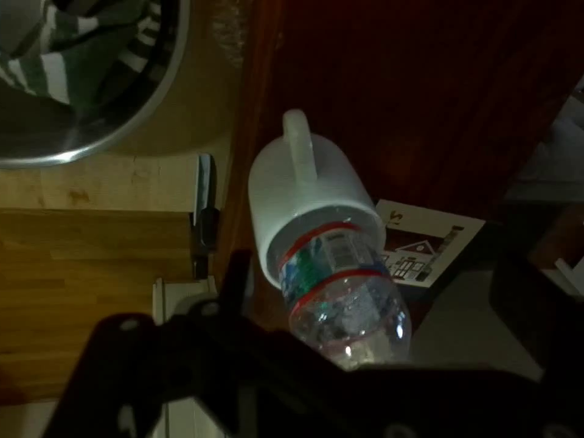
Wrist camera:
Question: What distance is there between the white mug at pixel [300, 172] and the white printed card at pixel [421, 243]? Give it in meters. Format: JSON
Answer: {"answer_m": 0.229}

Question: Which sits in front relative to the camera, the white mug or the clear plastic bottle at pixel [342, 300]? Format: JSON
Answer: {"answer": "clear plastic bottle"}

